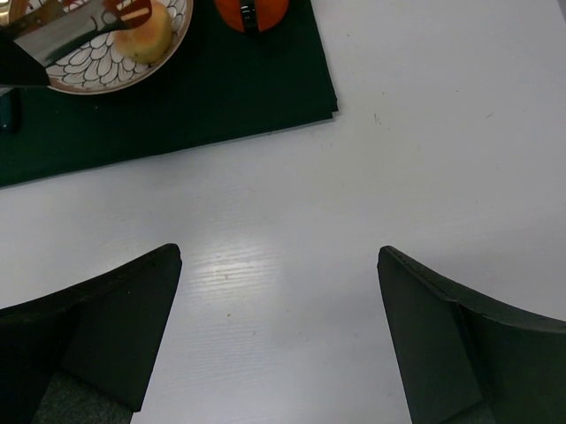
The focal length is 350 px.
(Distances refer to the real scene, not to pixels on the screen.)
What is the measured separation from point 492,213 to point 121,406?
36.2 cm

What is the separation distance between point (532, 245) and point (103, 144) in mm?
461

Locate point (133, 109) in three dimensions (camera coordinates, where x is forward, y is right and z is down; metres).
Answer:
(0.383, -0.175, -0.111)

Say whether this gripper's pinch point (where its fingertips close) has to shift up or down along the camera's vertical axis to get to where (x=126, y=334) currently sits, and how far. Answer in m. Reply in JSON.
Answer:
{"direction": "down", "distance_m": 0.019}

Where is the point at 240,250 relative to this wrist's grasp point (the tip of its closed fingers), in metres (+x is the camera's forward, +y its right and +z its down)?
(0.209, -0.046, 0.023)

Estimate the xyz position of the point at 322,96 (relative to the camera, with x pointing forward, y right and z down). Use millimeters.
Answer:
(370, 34, -120)

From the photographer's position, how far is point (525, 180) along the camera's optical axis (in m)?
0.356

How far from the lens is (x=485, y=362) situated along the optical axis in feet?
0.207

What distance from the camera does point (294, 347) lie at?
1.111 ft

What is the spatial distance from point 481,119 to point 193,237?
332 millimetres

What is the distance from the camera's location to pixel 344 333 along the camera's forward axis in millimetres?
339

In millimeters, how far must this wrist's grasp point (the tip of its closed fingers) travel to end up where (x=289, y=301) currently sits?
210

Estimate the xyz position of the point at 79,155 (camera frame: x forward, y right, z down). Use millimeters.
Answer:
(376, -231, -59)

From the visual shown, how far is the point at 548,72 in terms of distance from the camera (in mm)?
376

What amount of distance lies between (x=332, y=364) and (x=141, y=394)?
253 mm

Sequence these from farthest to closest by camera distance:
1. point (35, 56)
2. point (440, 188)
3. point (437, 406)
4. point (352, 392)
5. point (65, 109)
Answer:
point (65, 109)
point (440, 188)
point (352, 392)
point (35, 56)
point (437, 406)

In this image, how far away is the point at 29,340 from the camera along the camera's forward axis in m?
0.068

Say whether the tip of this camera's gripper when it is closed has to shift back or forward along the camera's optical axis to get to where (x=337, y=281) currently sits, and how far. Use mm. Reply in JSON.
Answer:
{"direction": "forward", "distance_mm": 198}

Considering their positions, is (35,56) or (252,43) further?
(252,43)

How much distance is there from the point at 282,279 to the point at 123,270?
0.817 feet

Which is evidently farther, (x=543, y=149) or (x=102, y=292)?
(x=543, y=149)

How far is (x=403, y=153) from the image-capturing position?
368 mm

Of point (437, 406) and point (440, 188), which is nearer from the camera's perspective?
point (437, 406)

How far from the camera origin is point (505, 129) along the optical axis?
0.367 m

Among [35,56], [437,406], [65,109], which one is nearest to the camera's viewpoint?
[437,406]

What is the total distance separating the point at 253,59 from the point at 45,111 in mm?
243

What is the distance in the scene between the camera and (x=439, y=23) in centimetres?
39.3
